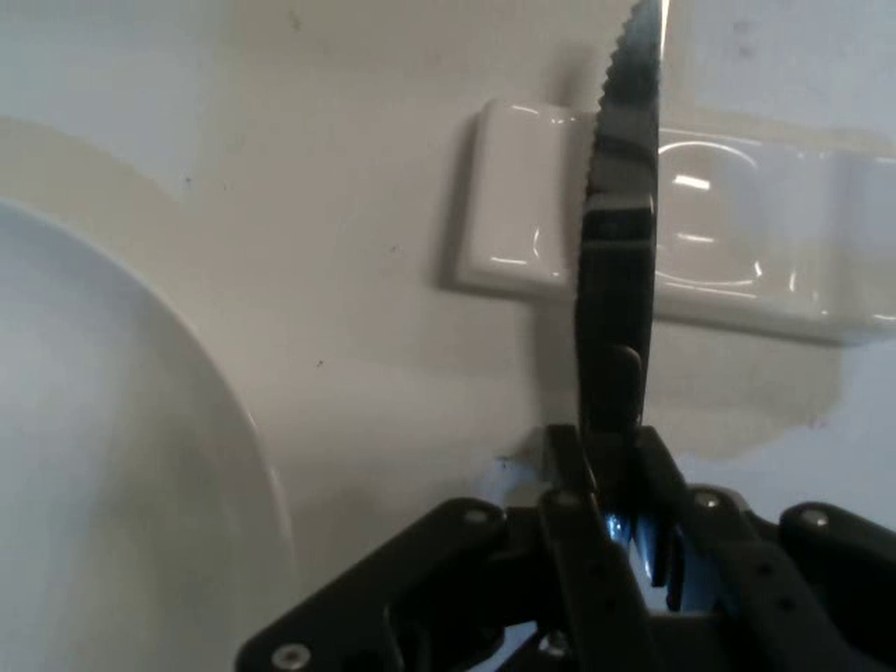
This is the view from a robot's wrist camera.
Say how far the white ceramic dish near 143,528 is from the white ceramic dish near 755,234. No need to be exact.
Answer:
0.16 m
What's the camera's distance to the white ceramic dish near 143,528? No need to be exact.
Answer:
0.20 m
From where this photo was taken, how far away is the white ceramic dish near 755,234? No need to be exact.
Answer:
0.20 m
